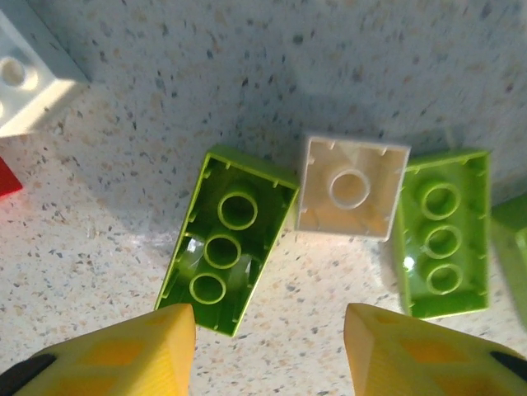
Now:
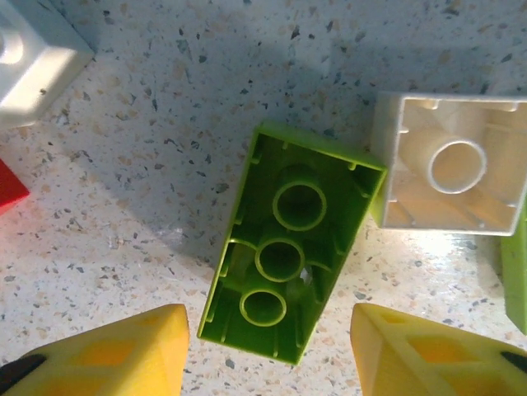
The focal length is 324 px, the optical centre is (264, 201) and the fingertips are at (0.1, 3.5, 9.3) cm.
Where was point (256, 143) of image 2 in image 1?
[207, 162]
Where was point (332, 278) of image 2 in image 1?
[260, 267]
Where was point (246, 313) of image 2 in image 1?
[194, 292]
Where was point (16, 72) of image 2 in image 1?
[30, 95]
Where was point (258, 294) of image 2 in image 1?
[204, 277]
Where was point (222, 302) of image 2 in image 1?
[177, 285]
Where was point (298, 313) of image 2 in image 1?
[237, 297]
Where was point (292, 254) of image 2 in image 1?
[232, 248]
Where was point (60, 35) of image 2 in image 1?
[65, 69]
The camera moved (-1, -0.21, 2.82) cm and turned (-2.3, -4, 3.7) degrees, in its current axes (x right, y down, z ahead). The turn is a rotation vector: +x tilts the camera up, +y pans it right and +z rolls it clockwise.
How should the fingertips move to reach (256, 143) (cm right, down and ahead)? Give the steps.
Match in image 1: (207, 162)
Lens distortion: small
Corrected for the turn = (207, 162) rotated by (2.3, 4, -3.7) degrees = (227, 152)
Disparity in x = 227 - 256 = -29 px
Pixels from centre = 227 - 264 = -37 px
Depth = (focal length · move right - pixels from centre · move ahead) / disparity = (324 · (-1) - (-37) · 2.82) / (-29) = (-324 - (-104.34)) / (-29) = -219.66 / (-29) = 7.6 cm
Right of the camera = (x - centre x) · depth / focal length = (256 - 264) · 7.6 / 324 = -0.2 cm
Down from the camera = (y - centre y) · depth / focal length = (143 - 201) · 7.6 / 324 = -1.4 cm
Offset = (right, down, depth) - fingertips = (-0.2, -1.4, 7.6) - (0.1, 3.5, 9.3) = (-0.3, -4.9, -1.7) cm
If I closed now, would that point be between the fingertips? no
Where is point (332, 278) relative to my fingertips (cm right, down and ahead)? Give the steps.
Match in image 1: (260, 267)
Lens distortion: small
Corrected for the turn = (260, 267) rotated by (2.3, 4, -3.7) degrees = (286, 253)
Disparity in x = 286 - 332 = -46 px
Pixels from centre = 286 - 264 = 22 px
Depth = (focal length · move right - pixels from centre · move ahead) / disparity = (324 · (-1) - 22 · 2.82) / (-46) = (-324 - 62.04) / (-46) = -386.04 / (-46) = 8.4 cm
Right of the camera = (x - centre x) · depth / focal length = (332 - 264) · 8.4 / 324 = 1.8 cm
Down from the camera = (y - centre y) · depth / focal length = (278 - 201) · 8.4 / 324 = 2.0 cm
Offset = (right, down, depth) - fingertips = (1.8, 2.0, 8.4) - (0.1, 3.5, 9.3) = (1.7, -1.5, -0.9) cm
If I closed now, would that point be between the fingertips? maybe
